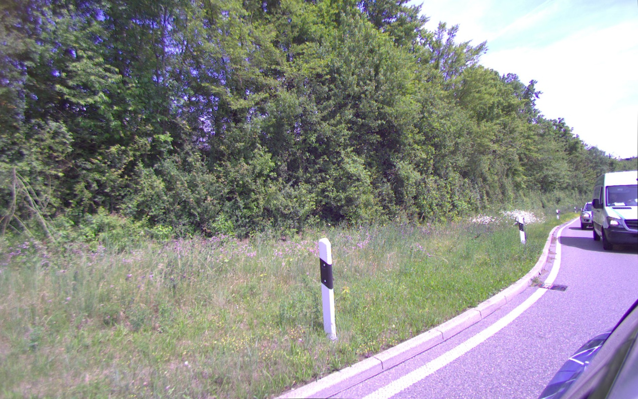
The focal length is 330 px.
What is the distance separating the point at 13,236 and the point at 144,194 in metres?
3.16

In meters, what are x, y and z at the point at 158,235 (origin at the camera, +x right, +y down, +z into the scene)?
(-4.47, 1.10, 9.44)

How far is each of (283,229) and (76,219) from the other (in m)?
6.34

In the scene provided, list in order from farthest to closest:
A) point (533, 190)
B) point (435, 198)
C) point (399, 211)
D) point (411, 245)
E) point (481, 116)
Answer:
point (533, 190)
point (481, 116)
point (435, 198)
point (399, 211)
point (411, 245)

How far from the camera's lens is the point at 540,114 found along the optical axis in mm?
44048

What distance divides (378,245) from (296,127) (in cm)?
781

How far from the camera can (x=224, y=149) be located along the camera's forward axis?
39.2ft

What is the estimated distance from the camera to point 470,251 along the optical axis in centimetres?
836

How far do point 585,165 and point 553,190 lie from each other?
26.2 metres

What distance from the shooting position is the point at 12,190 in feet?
26.3

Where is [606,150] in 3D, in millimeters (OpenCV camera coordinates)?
(65698, -9906, 74363)

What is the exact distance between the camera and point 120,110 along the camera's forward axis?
9.69m

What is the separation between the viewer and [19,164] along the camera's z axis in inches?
325

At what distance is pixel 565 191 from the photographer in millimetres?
57796

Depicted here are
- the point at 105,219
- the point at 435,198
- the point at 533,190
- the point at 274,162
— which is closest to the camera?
the point at 105,219

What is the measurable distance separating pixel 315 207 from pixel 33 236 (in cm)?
876

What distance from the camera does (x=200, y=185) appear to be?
10167mm

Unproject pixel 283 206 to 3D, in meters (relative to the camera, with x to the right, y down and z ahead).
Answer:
(-1.16, 0.40, 12.30)

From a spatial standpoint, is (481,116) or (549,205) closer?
(481,116)

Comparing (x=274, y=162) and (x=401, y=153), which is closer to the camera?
(x=274, y=162)

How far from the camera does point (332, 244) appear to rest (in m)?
7.30

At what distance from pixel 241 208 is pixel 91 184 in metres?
4.86
